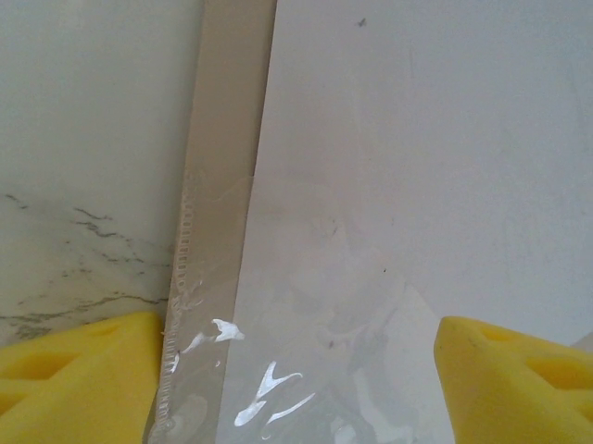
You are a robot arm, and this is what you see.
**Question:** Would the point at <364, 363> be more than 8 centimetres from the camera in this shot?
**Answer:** yes

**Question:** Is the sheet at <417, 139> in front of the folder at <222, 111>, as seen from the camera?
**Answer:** no

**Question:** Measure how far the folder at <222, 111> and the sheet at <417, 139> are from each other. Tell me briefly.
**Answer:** The real-world distance between the folder at <222, 111> and the sheet at <417, 139> is approximately 6.8 centimetres.

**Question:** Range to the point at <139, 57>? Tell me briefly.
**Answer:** Seen from the camera, the point at <139, 57> lies at a depth of 7.2 centimetres.

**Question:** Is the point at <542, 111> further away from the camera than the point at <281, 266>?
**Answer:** yes

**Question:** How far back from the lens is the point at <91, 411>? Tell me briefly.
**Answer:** The point at <91, 411> is at a depth of 6.5 centimetres.

